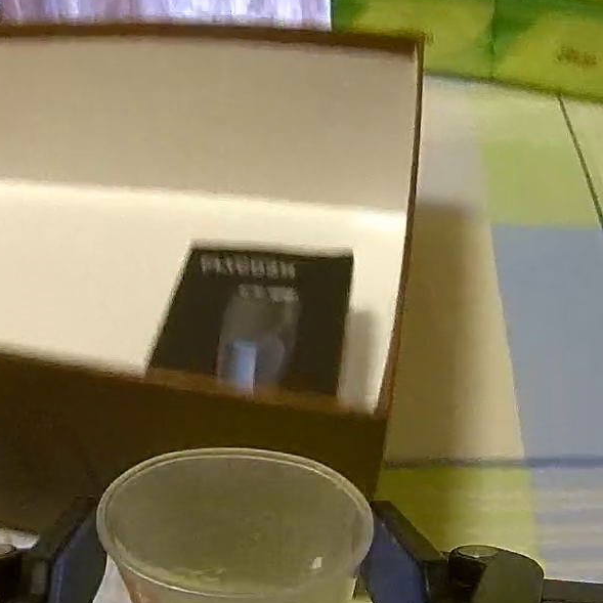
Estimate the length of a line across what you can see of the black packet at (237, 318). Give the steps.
Real size: about 7.9 cm
Edges: (167, 314), (345, 325)
Size in the image = sqrt((345 - 167)^2 + (325 - 314)^2) = 178 px
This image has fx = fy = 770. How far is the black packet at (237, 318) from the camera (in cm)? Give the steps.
Distance from the camera = focal length * real size / size in the image = 770 * 7.9 / 178 = 34.2 cm
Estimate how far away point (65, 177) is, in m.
0.49
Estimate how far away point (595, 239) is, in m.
0.43
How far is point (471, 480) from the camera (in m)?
0.32
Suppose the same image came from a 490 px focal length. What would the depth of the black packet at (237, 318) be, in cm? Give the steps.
Distance from the camera = focal length * real size / size in the image = 490 * 7.9 / 178 = 21.7 cm
